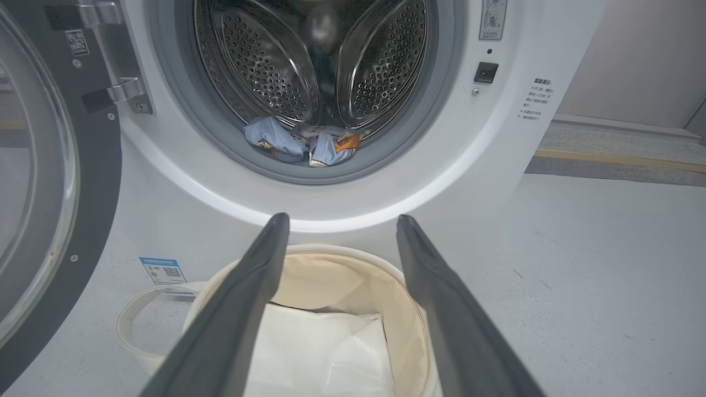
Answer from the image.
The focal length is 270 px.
i need the depth for point <192, 27>
Use centimetres. Answer in JSON.
Answer:
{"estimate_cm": 31}
which one is more distant point <593, 262> or point <353, 337>
Answer in JSON.
Answer:
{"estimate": "point <593, 262>"}
Quick one: point <392, 198> nearer the lens than point <520, 101>? Answer in JSON.
Answer:
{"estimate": false}
Depth of point <92, 155> from the viewer (centimetres)? Answer in JSON.
Answer:
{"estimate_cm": 27}
What distance separates point <456, 224> from the camera (centimetres)? Answer in JSON.
Answer:
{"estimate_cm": 43}
Point <92, 155> to point <353, 337>, how far (centimetres)? Answer in JSON.
Answer:
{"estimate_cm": 43}
Based on this photo, what's the distance between point <520, 101> and point <392, 198> (centimetres)? Answer in JSON.
Answer:
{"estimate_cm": 21}
